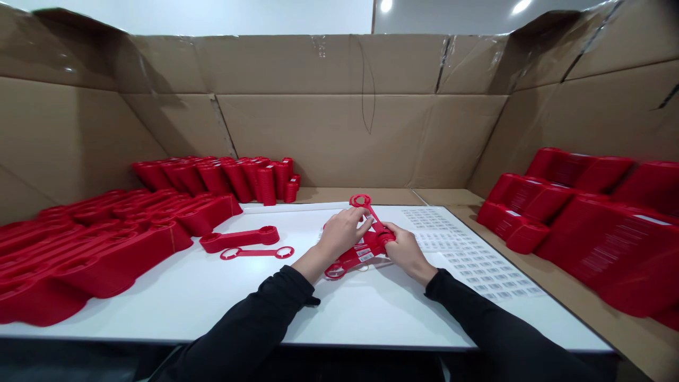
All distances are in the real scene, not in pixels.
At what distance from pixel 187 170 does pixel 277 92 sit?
0.453 m

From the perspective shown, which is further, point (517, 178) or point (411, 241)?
point (517, 178)

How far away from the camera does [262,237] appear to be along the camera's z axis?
15.09 inches

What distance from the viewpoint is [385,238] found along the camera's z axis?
0.313 metres

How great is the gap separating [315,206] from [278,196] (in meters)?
0.149

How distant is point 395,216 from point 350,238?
0.260 m

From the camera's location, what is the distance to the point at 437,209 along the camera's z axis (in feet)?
1.830

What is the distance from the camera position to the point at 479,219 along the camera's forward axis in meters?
0.483

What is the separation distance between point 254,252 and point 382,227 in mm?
283

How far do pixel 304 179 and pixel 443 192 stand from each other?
92.5 centimetres

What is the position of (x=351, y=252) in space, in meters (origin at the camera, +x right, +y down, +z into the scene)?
(0.011, 0.159, 0.320)

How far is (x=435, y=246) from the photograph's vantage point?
0.381 meters

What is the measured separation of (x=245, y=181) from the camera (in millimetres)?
571

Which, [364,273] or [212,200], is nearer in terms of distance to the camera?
[364,273]

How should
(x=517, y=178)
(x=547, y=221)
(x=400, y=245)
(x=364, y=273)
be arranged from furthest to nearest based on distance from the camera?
(x=517, y=178) → (x=547, y=221) → (x=364, y=273) → (x=400, y=245)

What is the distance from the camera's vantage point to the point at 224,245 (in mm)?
369

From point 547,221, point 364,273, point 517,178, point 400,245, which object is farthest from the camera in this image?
point 517,178

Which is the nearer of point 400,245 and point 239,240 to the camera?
point 400,245

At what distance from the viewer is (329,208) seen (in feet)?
1.849

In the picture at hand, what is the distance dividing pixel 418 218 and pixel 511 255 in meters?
0.209

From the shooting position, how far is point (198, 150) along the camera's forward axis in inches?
26.91

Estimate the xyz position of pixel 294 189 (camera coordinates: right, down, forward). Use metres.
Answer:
(-0.176, 0.004, 0.588)

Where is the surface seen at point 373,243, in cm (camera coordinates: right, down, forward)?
(5.1, 13.2, 31.3)
